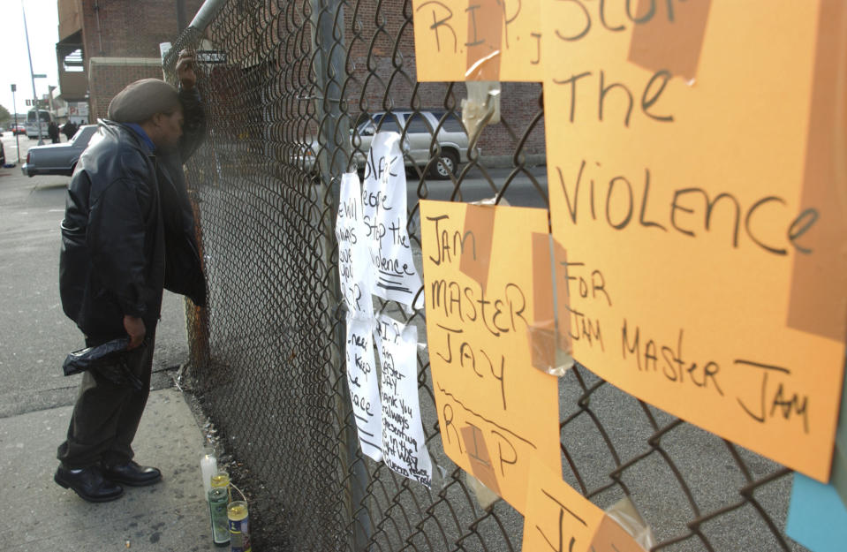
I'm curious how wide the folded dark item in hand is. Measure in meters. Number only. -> 0.13
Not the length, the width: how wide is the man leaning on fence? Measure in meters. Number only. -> 0.55
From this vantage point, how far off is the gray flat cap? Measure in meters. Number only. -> 3.51
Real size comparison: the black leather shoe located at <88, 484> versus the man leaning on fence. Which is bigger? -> man leaning on fence
